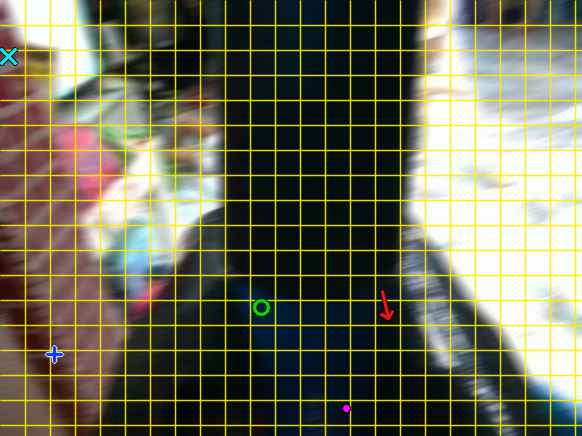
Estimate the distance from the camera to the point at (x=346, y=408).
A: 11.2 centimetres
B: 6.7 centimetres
B
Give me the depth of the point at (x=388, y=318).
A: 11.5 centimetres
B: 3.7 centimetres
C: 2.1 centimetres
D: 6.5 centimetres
D
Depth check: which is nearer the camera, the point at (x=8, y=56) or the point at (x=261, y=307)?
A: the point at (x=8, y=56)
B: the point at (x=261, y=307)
B
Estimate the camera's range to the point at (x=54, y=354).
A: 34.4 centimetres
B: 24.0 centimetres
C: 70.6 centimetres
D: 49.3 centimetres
C
